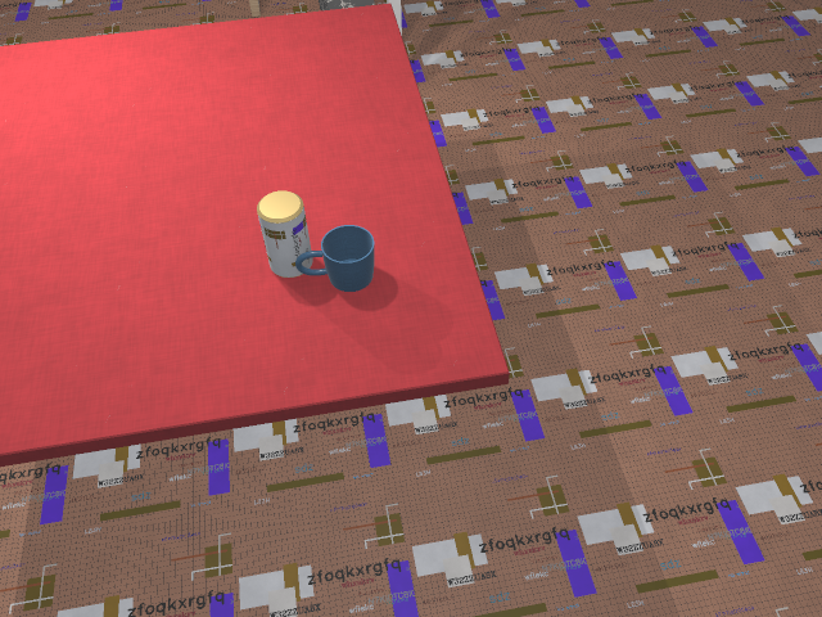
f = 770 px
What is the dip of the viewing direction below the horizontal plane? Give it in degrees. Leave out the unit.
50
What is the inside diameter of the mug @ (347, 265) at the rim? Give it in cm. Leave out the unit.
7.3
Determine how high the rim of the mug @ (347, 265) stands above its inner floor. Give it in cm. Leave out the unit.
6.6
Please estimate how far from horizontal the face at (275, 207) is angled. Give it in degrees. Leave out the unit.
0
